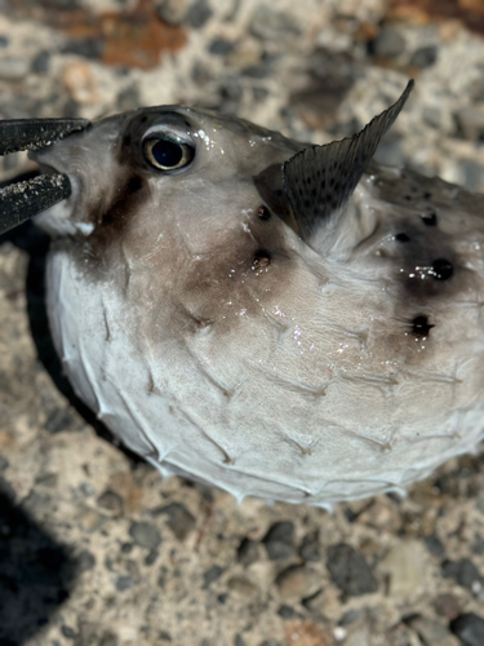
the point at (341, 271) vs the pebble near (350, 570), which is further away the pebble near (350, 570)
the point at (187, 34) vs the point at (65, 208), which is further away the point at (187, 34)
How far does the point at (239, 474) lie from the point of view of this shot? roughly 20 cm
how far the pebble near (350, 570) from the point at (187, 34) roughly 18 cm
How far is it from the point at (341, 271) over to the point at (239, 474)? roughly 5 cm
